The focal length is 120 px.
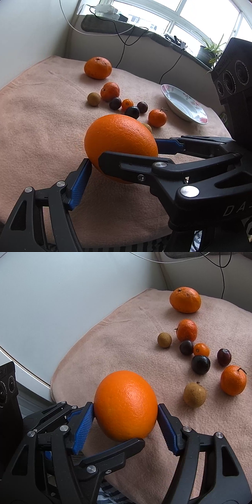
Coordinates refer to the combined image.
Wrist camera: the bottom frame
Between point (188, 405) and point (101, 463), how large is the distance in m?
0.112

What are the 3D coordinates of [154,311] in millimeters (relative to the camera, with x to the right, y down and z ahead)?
(72, -164, 258)

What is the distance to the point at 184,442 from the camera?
65mm

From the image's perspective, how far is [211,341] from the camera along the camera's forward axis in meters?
0.156

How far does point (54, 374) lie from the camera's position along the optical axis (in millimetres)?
287

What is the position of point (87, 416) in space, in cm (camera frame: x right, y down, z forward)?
(-3.3, 3.3, 9.5)

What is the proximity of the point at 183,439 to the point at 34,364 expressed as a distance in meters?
0.335

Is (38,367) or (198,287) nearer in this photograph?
(38,367)

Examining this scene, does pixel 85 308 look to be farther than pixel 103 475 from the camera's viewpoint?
Yes

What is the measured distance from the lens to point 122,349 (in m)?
0.223

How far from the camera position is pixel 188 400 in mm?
116

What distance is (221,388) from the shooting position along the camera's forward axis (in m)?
0.110

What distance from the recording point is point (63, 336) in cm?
26.6

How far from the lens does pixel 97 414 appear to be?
4.05 inches

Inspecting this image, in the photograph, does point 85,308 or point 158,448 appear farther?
point 85,308

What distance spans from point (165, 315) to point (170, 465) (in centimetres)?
27.5

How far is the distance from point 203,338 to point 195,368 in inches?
3.04

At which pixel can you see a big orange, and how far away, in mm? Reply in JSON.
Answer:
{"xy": [126, 405], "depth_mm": 94}
